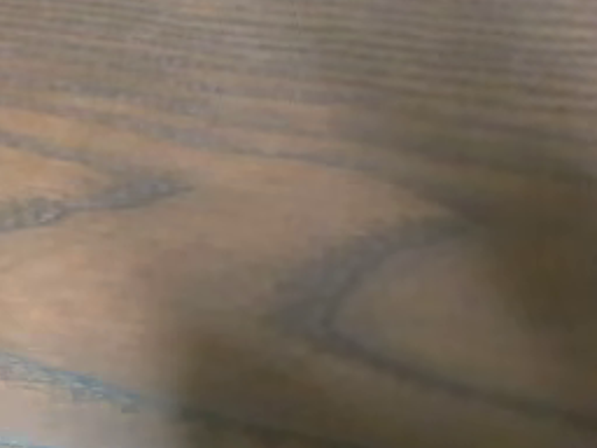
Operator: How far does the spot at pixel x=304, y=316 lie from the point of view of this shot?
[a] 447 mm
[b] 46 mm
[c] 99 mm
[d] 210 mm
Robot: d
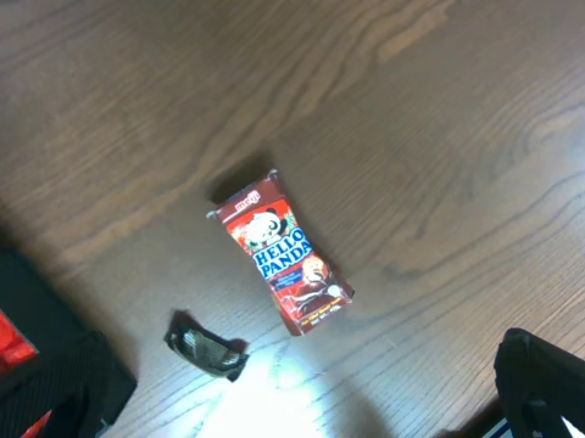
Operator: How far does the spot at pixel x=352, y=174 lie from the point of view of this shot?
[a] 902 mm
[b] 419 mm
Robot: b
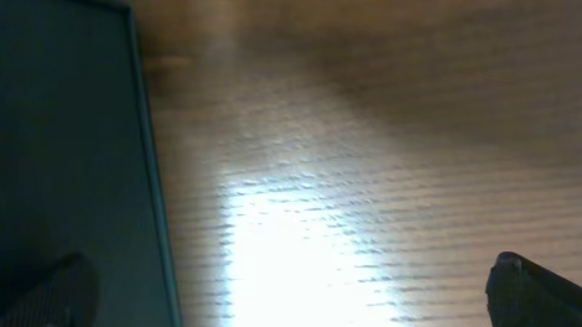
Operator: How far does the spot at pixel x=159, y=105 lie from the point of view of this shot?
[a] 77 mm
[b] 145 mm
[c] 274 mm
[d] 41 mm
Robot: b
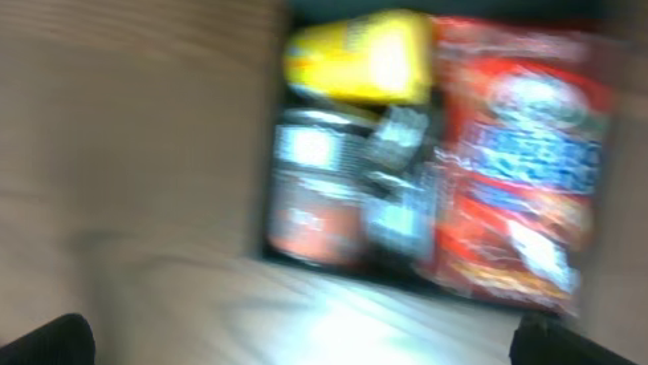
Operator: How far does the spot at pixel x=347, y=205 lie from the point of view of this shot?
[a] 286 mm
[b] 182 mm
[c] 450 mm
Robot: a
